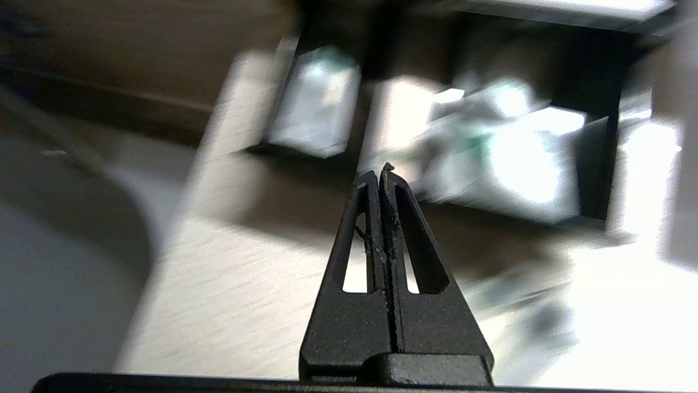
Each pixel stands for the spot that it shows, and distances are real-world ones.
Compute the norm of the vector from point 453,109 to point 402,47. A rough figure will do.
about 6 cm
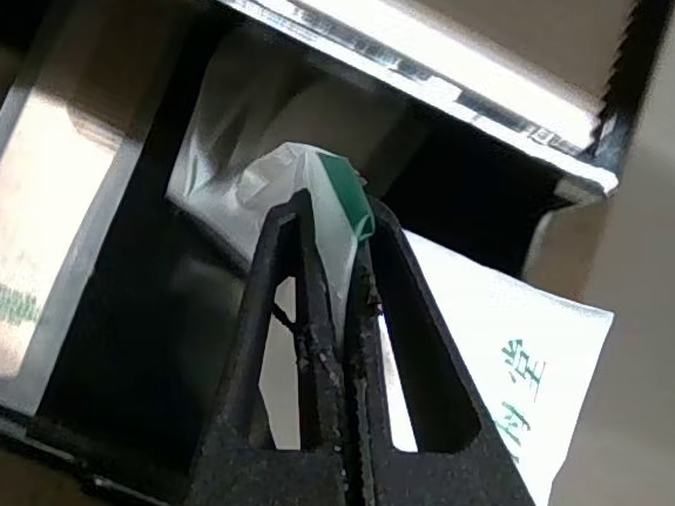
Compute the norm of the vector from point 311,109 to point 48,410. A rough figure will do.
about 11 cm
